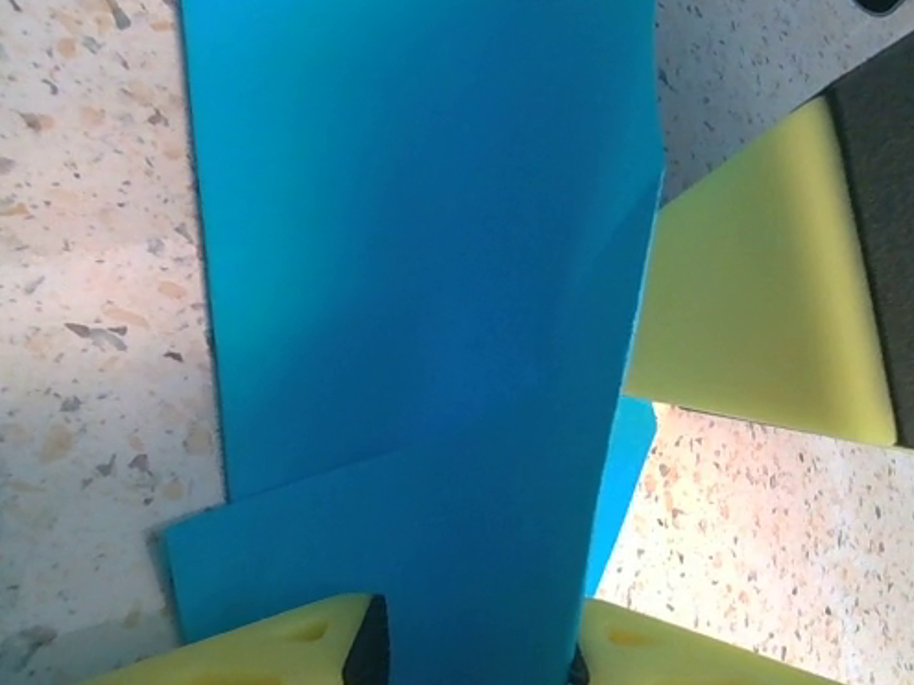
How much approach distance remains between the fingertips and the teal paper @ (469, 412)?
Approximately 3.3 cm.
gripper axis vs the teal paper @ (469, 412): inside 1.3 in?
Yes.
